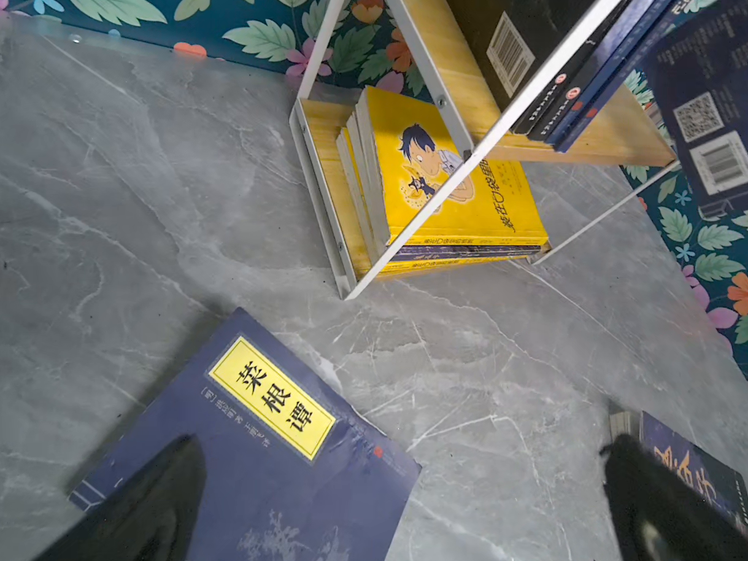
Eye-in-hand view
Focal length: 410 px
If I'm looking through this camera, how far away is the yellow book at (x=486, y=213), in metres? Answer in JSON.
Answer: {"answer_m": 0.423}
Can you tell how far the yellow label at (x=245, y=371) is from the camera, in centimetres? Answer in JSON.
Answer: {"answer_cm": 29.0}
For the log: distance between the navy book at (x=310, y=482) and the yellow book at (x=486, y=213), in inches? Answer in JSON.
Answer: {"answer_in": 10.6}
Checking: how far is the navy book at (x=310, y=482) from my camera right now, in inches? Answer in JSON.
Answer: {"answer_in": 11.1}
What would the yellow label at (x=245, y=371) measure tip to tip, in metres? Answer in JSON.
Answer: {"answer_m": 0.092}
